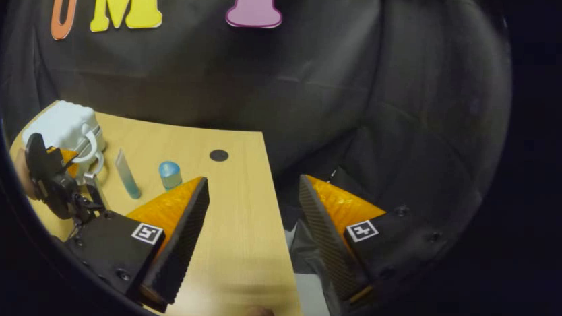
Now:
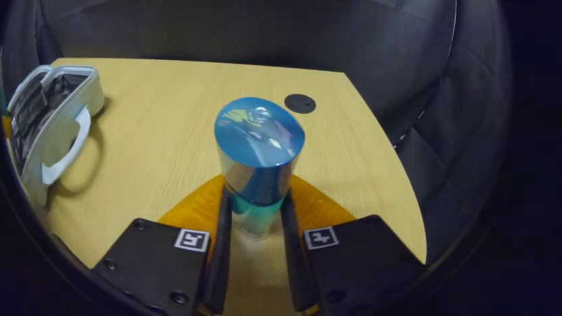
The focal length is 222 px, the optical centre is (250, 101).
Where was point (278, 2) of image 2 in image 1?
[207, 91]
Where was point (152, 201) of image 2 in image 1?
hidden
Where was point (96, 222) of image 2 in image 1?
hidden
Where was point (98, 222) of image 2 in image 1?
hidden
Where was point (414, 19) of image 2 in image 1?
[323, 92]
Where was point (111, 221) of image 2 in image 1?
hidden
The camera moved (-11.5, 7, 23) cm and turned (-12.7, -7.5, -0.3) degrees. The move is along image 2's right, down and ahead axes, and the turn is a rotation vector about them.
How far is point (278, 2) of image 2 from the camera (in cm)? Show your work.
Same point in image 1: (207, 91)
Lens distortion: too large to triangulate
Depth ≈ 47.8 cm
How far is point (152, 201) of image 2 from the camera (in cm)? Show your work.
Same point in image 1: hidden, so can't triangulate
Depth ≈ 21.4 cm
